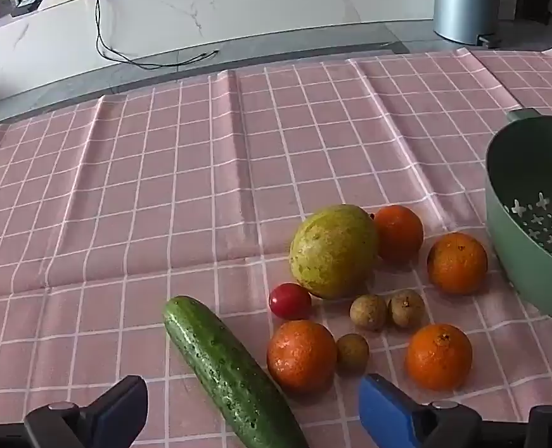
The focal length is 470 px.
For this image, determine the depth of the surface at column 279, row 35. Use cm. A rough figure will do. 165 cm.
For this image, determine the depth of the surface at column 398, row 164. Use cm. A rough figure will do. 44 cm.
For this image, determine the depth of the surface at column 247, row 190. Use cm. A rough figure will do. 43 cm.
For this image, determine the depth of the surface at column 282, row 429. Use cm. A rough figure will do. 25 cm.
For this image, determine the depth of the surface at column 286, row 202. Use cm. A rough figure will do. 42 cm.
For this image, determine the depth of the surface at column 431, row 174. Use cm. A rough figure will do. 43 cm.
